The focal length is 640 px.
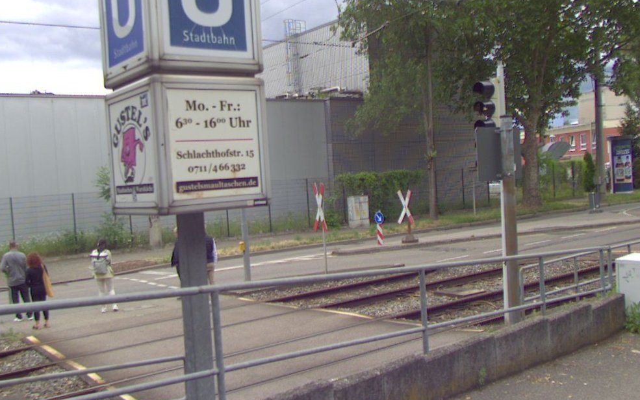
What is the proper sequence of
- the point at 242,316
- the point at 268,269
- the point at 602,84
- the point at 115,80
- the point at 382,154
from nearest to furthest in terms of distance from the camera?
the point at 115,80
the point at 242,316
the point at 268,269
the point at 382,154
the point at 602,84

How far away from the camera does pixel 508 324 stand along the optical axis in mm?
10563

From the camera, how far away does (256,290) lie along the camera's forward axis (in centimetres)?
1499

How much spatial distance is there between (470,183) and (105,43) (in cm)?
4430

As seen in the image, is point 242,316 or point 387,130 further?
point 387,130

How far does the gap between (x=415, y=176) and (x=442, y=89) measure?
562cm

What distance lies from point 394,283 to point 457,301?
10.4ft

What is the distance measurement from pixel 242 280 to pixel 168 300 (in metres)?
2.34

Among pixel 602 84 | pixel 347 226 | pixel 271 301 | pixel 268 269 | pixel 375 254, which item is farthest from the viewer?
pixel 602 84

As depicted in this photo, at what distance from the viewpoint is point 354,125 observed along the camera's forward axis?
39.6 meters

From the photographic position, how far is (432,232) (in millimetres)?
26789

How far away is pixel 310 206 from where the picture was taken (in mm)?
37918

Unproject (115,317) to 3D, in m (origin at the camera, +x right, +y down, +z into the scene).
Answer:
(-4.14, 2.30, 12.65)

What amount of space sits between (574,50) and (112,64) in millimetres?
41571

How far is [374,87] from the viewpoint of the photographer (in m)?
40.8

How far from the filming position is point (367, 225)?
34181 millimetres

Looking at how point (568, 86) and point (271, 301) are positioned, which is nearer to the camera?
point (271, 301)

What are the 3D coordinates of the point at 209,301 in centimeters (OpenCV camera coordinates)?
(-243, 215, 1396)

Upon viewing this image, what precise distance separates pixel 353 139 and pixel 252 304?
26.8 metres

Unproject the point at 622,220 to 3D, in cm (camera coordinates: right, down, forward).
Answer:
(1159, 77, 2681)

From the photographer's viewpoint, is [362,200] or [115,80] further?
[362,200]

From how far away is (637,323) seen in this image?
25.0 ft

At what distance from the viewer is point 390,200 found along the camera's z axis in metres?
37.3
